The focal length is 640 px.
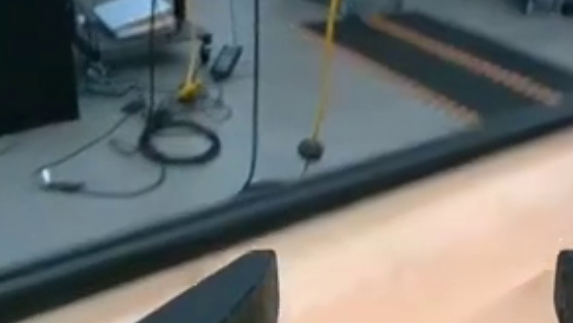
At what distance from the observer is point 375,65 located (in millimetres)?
3175

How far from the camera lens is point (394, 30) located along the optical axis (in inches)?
146.55

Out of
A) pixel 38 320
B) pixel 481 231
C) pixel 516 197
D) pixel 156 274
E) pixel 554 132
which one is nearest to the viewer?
pixel 38 320

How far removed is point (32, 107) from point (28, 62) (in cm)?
17.7

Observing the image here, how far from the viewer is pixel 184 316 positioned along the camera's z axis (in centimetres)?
8.1

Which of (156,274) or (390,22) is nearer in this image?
(156,274)

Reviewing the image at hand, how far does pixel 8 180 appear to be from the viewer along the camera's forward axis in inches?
84.65

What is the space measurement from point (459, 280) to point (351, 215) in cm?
8.6

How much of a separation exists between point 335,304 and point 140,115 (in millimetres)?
2399

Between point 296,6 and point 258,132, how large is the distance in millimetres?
1841

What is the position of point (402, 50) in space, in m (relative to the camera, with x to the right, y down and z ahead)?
(0.633, -0.598, 3.406)

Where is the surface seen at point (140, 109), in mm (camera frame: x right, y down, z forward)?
(-580, -210, 2678)

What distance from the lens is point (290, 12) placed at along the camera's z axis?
3979 millimetres

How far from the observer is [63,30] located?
239.5 cm

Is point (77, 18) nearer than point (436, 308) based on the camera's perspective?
No

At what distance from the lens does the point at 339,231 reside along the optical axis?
389 millimetres

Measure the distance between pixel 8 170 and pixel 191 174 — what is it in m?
0.593

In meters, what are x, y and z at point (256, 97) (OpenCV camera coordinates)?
(-0.112, -0.261, 2.660)

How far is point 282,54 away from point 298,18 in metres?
0.659

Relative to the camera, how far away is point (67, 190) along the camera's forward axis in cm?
210.7

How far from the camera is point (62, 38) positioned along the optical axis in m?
2.412

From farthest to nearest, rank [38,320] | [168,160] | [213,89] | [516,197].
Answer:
[213,89]
[168,160]
[516,197]
[38,320]

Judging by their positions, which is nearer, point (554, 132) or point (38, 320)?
point (38, 320)
